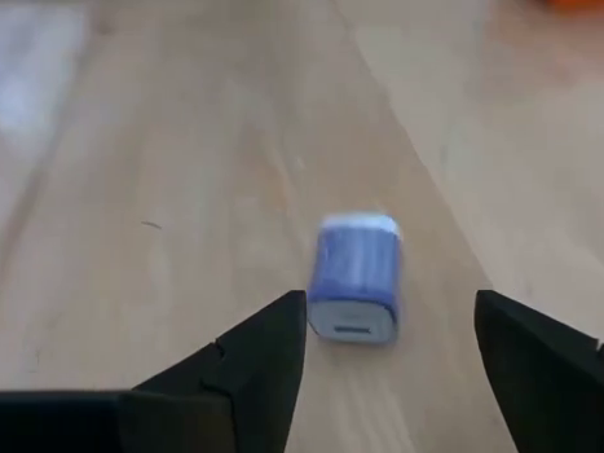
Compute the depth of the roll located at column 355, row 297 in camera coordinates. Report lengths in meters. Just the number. 0.124
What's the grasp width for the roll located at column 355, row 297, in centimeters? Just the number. 2.7
